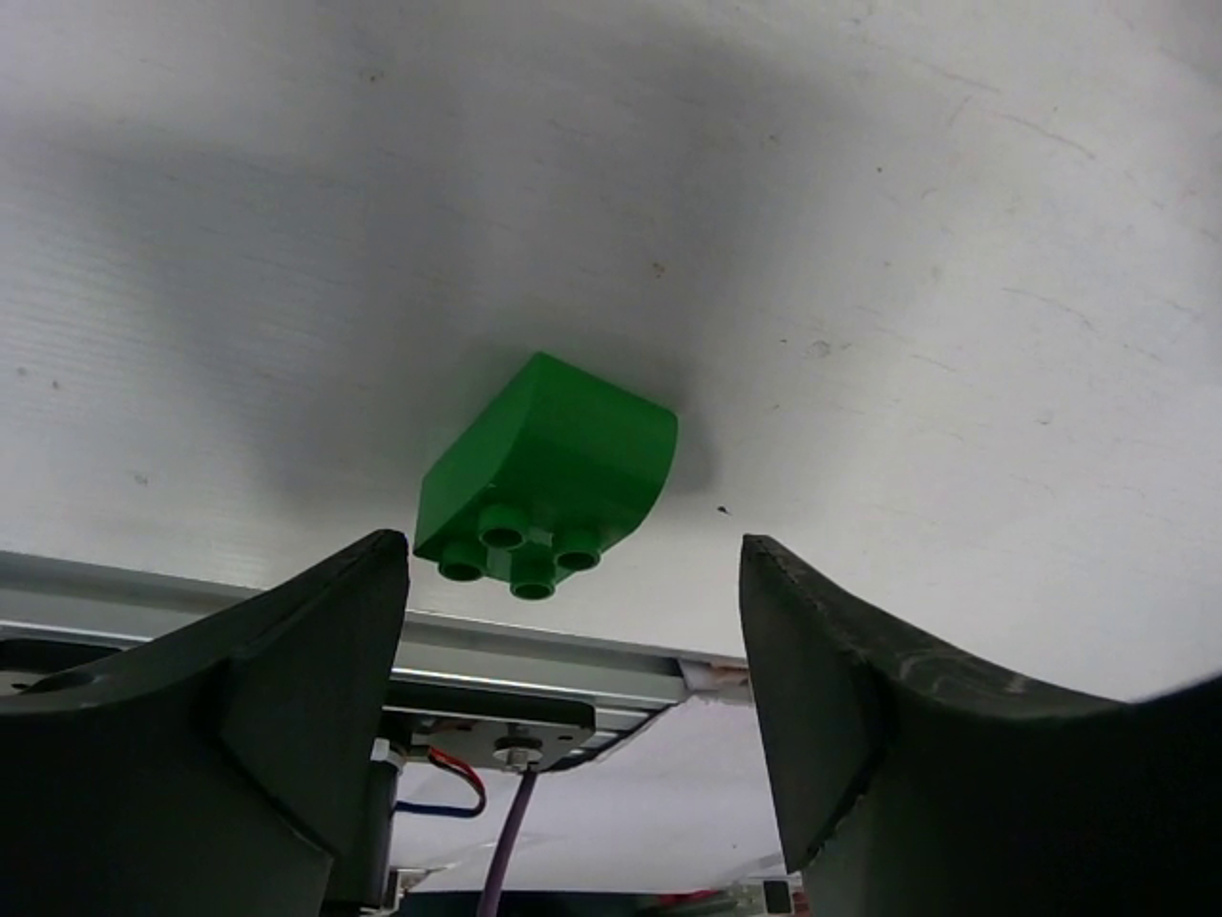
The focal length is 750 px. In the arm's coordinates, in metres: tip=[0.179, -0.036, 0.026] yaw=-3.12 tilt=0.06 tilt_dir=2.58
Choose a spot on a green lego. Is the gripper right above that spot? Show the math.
Green lego: at (558, 472)
Where the gripper would land: (569, 550)
Offset right in the image: about 0.000 m
Offset up in the image: about 0.024 m
Image right, in the arm's axes = (cos(yaw), sin(yaw)) = (cos(-3.12), sin(-3.12)) = (-1.000, -0.022)
Image up, in the arm's axes = (-sin(yaw), cos(yaw)) = (0.022, -1.000)
Move = offset right * image right + offset up * image up = 0.000 * (-1.000, -0.022) + 0.024 * (0.022, -1.000) = (0.001, -0.024) m
New position = tip + move = (0.179, -0.036) + (0.001, -0.024) = (0.180, -0.060) m
Distance to move = sqrt(0.001^2 + (-0.024)^2) = 0.024 m
Lined up (within 0.02 m)? 0.024 >= 0.02, so no
